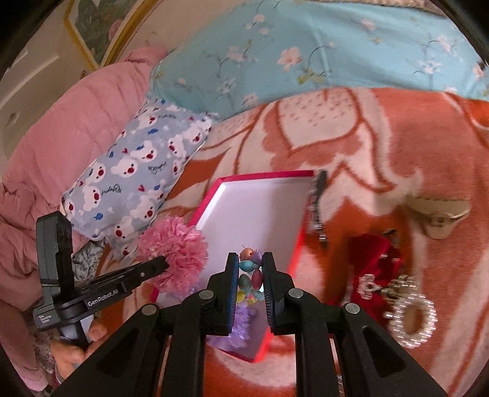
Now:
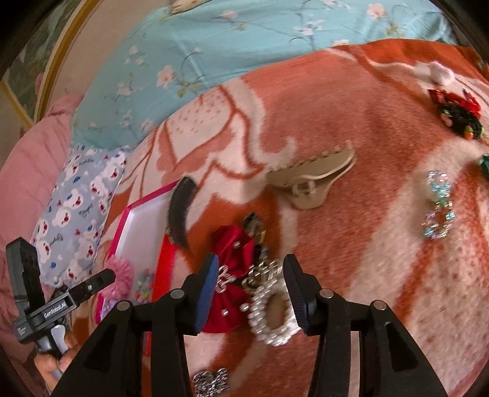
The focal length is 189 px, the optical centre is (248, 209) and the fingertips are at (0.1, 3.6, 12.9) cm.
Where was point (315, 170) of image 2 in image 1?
[451, 210]
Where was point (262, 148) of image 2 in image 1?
[391, 167]
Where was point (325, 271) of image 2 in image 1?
[445, 291]
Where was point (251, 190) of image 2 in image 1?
[383, 205]
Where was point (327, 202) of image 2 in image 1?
[449, 237]
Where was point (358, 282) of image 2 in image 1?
[462, 302]
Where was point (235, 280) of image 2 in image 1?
[379, 289]
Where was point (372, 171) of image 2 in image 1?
[476, 222]
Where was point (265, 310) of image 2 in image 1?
[404, 319]
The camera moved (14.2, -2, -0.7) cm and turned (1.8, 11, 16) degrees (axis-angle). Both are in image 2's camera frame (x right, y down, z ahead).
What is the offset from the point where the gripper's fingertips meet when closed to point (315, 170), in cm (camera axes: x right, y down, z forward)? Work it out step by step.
In image 1: (451, 210)
Lens distortion: too large to triangulate
Estimated depth ≈ 17.5 cm
Right of the camera ≈ 6.6 cm
Down from the camera ≈ -3.8 cm
Offset = (right, down, depth) - fingertips = (6.6, -3.8, 17.5) - (0.1, 3.6, 12.9) = (6.5, -7.4, 4.6) cm
Is that point where the fingertips would close? no
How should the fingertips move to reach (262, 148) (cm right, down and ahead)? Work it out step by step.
In image 1: (391, 167)
Lens distortion: too large to triangulate
Estimated depth ≈ 29.5 cm
Right of the camera ≈ 2.3 cm
Down from the camera ≈ -10.0 cm
Offset = (right, down, depth) - fingertips = (2.3, -10.0, 29.5) - (0.1, 3.6, 12.9) = (2.2, -13.6, 16.6) cm
Is that point where the fingertips would close? no
